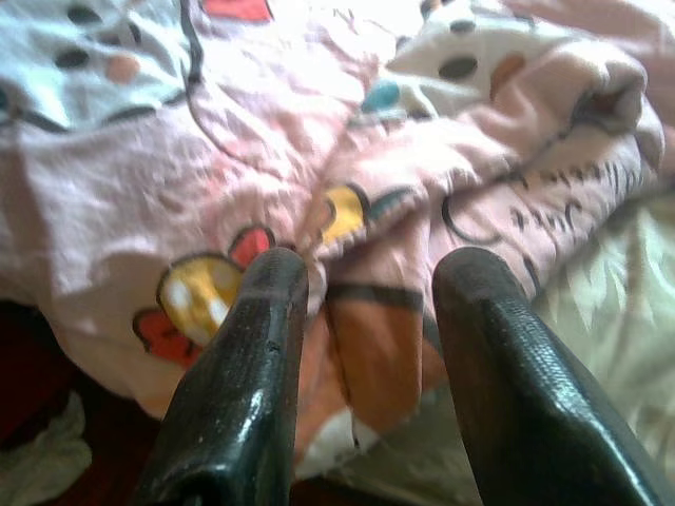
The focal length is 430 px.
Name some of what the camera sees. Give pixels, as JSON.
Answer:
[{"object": "pale cloth", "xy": [43, 453]}]

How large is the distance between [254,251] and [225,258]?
0.02 m

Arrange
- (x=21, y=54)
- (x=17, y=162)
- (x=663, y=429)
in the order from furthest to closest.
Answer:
(x=21, y=54) → (x=17, y=162) → (x=663, y=429)

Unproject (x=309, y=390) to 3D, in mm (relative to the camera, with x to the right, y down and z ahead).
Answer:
(-13, 65, 199)

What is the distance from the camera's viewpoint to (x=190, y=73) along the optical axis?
12.17 inches

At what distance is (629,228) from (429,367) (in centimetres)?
18.7

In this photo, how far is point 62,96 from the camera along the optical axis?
0.919 feet

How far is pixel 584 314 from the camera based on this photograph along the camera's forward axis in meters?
0.24

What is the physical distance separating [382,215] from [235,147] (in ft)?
0.39

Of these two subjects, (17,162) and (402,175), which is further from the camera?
(17,162)

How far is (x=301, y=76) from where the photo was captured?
1.085ft

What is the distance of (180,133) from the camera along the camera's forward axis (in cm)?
27.3

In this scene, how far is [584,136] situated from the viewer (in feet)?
0.86

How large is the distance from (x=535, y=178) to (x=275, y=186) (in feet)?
0.52

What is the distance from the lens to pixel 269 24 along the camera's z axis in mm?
370

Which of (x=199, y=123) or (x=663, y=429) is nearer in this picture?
(x=663, y=429)

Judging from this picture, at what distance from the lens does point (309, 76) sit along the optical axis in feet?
1.09

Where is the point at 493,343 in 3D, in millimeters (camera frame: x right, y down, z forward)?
(24, 14, 65)
